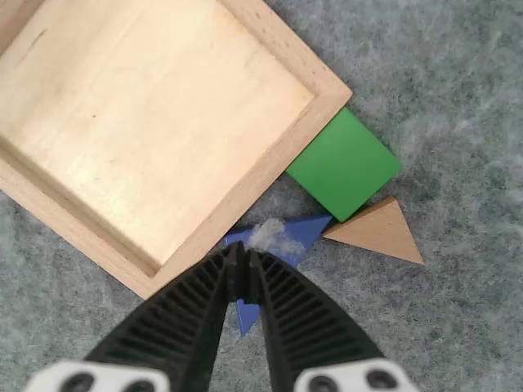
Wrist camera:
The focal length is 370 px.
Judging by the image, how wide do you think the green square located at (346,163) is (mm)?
Close to 36 millimeters.
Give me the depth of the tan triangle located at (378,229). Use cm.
Its depth is about 16.3 centimeters.
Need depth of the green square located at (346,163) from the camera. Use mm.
About 159 millimeters from the camera.
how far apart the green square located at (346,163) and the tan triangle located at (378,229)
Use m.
Just about 0.033 meters.
